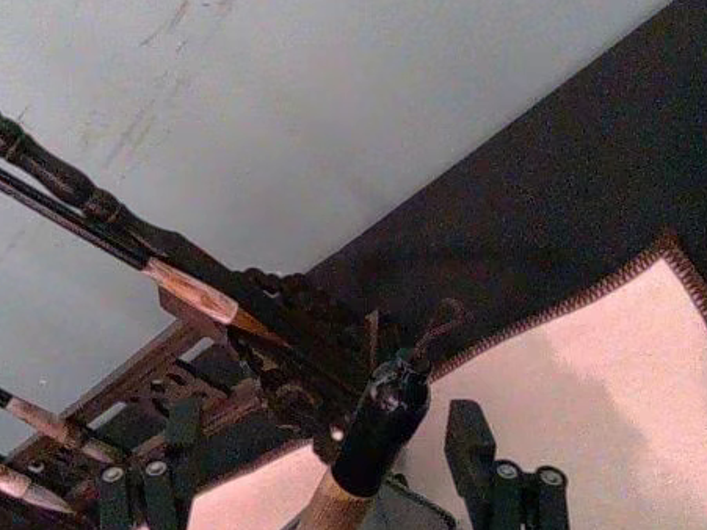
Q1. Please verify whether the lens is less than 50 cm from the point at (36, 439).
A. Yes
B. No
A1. A.

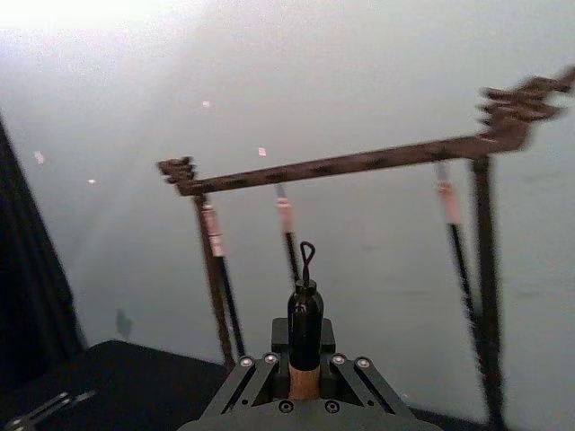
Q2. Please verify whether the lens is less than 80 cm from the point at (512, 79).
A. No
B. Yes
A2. B.

